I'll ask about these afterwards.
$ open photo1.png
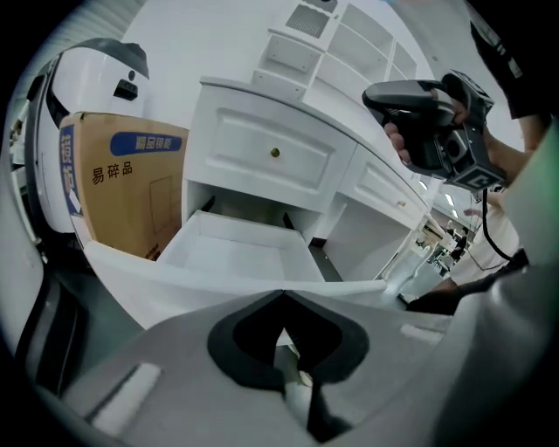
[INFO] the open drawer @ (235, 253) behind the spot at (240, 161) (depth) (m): 0.108
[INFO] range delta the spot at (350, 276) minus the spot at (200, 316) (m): 0.816
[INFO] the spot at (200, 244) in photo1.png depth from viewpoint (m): 0.347
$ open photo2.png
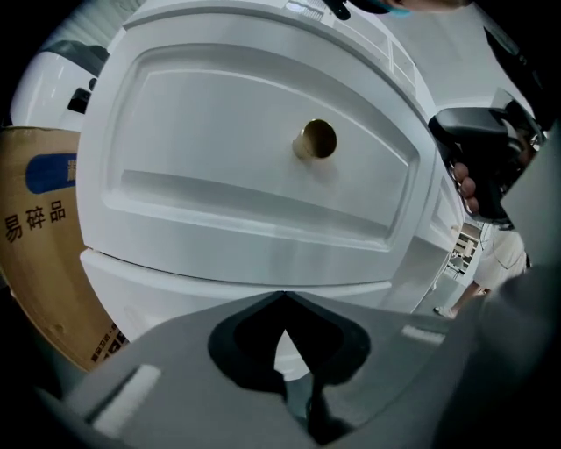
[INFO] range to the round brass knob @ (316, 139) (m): 0.058
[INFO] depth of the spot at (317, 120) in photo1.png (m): 0.240
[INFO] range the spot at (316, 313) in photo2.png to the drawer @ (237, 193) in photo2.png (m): 0.086
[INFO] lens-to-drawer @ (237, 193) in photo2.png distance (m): 0.074
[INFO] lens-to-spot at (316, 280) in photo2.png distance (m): 0.113
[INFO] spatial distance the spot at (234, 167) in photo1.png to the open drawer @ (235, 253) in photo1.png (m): 0.237
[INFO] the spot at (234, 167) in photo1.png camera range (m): 0.265
